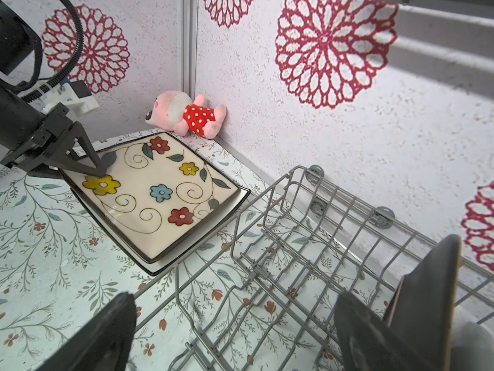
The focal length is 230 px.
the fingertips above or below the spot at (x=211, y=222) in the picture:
below
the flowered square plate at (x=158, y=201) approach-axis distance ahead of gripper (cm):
25.4
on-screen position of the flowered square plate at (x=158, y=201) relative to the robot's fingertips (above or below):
above
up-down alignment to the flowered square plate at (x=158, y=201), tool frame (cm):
down by 12.0
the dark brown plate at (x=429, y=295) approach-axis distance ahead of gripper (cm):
2.9
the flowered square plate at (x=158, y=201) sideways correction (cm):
left by 12.1
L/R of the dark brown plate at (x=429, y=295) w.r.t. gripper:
right
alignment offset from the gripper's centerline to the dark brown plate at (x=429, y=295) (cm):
right by 11.5 / down by 3.5
